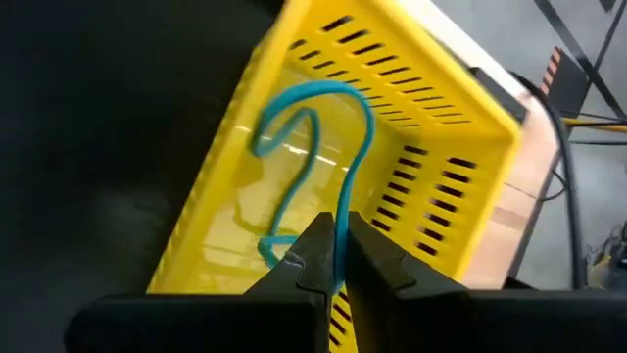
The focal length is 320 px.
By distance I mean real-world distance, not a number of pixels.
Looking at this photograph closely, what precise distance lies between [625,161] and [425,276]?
111.60 inches

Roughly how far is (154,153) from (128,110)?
19 millimetres

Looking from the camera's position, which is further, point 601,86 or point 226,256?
point 601,86

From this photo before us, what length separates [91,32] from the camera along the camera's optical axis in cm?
11.0

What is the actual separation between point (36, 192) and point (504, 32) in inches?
64.40

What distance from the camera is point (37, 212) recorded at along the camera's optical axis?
0.371 feet

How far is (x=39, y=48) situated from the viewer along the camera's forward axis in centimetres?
10.4

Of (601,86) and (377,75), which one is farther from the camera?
(601,86)

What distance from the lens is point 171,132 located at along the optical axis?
0.427 feet

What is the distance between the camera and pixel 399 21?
104 millimetres

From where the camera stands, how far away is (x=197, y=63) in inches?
5.09

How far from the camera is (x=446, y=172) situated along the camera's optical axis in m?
0.170

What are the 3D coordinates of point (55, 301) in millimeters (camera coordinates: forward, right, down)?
(122, -99, 48)

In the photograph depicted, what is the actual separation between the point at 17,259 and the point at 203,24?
11.1 centimetres

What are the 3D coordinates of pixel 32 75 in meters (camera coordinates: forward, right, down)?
(0.104, -0.093, -0.033)

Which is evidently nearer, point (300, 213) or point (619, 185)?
point (300, 213)

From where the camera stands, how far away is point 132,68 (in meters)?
0.118

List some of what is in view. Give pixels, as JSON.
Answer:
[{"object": "teal rubber band", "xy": [315, 147]}]
